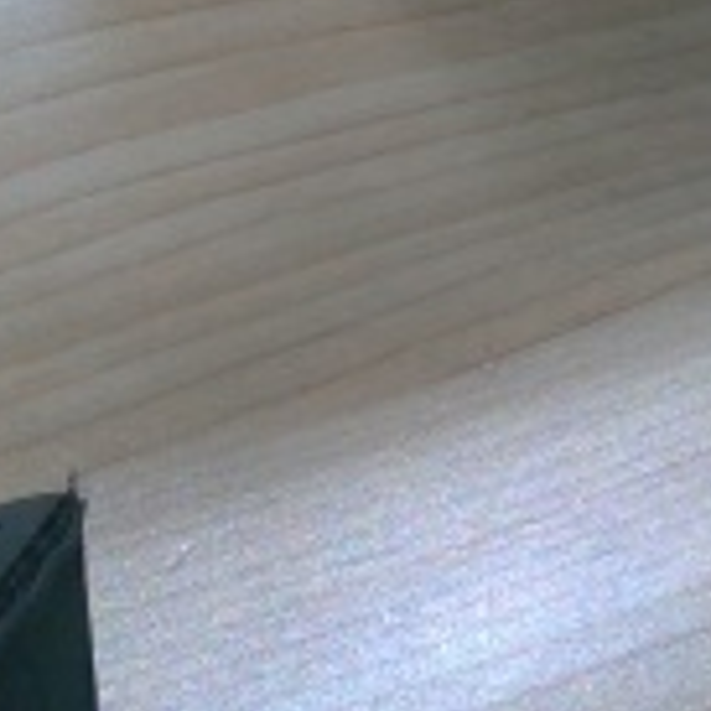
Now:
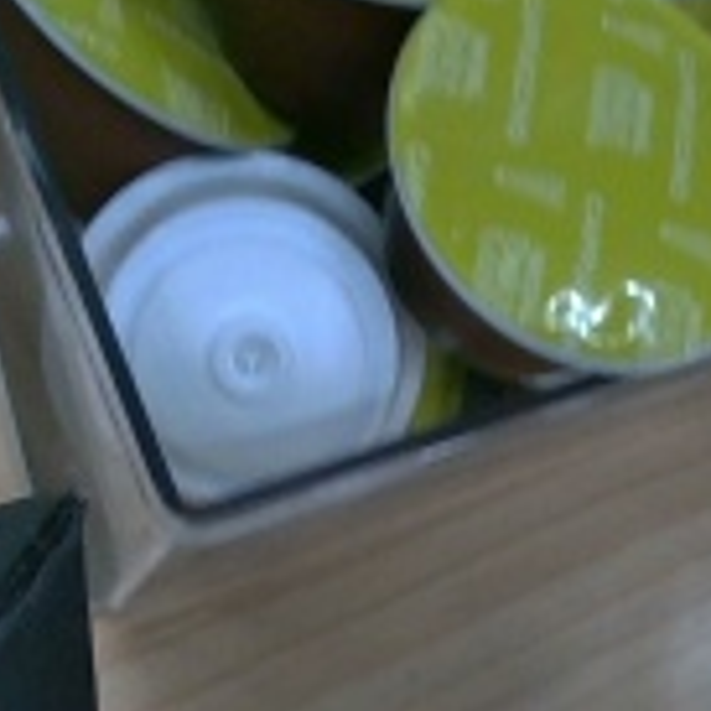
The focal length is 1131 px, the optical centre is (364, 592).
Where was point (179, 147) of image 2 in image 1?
out of view
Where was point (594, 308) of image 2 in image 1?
out of view
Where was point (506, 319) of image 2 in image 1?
out of view
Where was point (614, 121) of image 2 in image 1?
out of view
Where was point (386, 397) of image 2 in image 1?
out of view
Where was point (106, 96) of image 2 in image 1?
out of view
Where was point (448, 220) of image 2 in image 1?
out of view
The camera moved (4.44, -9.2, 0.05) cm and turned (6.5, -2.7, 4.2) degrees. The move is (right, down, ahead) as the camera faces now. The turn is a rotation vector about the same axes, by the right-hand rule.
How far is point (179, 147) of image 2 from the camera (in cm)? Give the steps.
In image 1: out of view, so can't triangulate
Estimated depth ≈ 15.1 cm
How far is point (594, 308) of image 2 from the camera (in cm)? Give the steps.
In image 1: out of view, so can't triangulate
Estimated depth ≈ 13.2 cm
